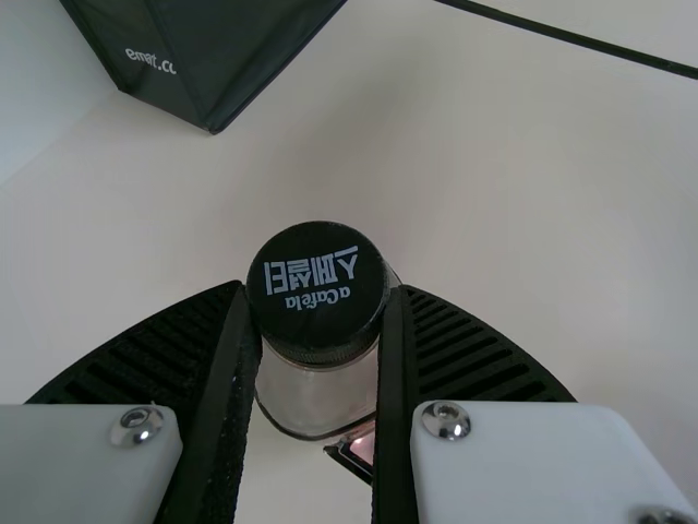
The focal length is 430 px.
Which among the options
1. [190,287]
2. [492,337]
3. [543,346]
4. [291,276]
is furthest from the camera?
[190,287]

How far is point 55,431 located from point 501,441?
70 mm

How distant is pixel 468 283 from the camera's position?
0.318 metres

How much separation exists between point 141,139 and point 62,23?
0.361 feet

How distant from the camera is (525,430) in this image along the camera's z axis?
6.7cm

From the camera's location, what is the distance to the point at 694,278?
12.18 inches

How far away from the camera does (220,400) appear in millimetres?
82

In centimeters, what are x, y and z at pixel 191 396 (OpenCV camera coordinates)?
(-3.1, 2.7, 8.2)

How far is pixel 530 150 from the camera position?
37.2 centimetres

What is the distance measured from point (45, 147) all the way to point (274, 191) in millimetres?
233

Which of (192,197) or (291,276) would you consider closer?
(291,276)

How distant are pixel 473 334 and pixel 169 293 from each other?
0.926 ft

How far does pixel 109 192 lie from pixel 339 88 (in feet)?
0.771

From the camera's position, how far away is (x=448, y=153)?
375 mm

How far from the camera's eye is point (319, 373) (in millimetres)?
124

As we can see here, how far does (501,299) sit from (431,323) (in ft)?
0.737

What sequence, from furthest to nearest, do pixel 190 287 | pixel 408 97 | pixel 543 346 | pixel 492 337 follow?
pixel 408 97 → pixel 190 287 → pixel 543 346 → pixel 492 337

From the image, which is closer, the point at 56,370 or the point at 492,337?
the point at 492,337

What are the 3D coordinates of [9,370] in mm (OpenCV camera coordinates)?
(-247, 84, 306)

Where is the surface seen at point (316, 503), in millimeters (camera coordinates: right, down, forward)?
(-20, 151, 257)

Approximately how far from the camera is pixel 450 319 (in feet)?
0.348

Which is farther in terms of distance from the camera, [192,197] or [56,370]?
[192,197]

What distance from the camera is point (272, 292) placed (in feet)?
0.380
